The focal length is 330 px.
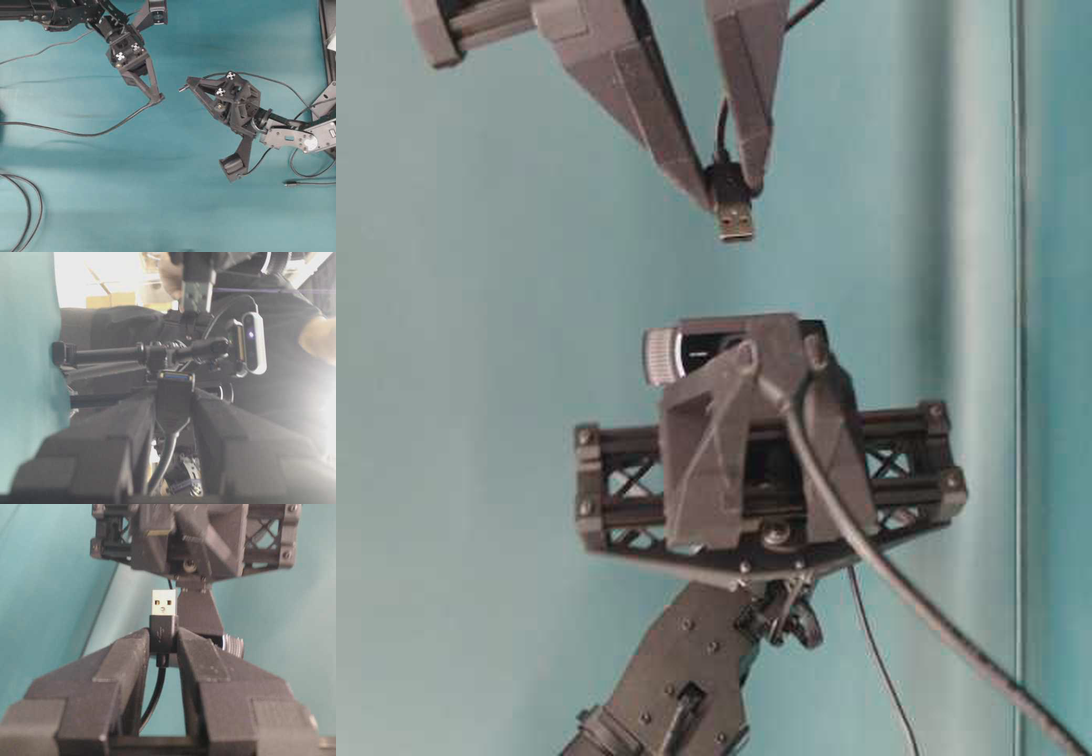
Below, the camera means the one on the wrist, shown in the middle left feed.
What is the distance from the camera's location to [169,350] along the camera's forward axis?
585 mm

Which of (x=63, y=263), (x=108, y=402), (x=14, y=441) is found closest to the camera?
(x=14, y=441)

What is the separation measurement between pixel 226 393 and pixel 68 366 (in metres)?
0.247

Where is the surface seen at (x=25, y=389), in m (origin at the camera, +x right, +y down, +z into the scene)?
(-0.164, 0.016, 0.402)

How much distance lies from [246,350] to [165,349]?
134mm

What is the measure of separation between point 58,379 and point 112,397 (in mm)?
89

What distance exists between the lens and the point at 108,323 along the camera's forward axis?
1052 millimetres

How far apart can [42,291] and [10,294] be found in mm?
104

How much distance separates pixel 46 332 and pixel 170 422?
0.371 meters

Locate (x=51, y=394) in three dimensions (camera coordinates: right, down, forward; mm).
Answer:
(-159, 27, 480)

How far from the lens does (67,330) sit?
40.98 inches

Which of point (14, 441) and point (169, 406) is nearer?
point (169, 406)

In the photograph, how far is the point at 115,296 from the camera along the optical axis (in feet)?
11.523

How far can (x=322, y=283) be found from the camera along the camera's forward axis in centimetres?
391.0

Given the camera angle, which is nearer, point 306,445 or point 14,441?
point 306,445

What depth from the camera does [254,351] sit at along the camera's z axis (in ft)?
1.617

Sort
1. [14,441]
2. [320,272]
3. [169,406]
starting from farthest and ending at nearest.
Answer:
1. [320,272]
2. [14,441]
3. [169,406]

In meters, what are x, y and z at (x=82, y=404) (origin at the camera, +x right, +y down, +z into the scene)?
(-0.121, 0.043, 0.510)

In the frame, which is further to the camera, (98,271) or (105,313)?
(98,271)

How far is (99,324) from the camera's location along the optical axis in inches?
41.47

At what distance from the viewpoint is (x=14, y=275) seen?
389 mm

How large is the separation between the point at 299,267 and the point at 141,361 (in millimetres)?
3605

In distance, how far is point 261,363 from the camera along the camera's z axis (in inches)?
19.45
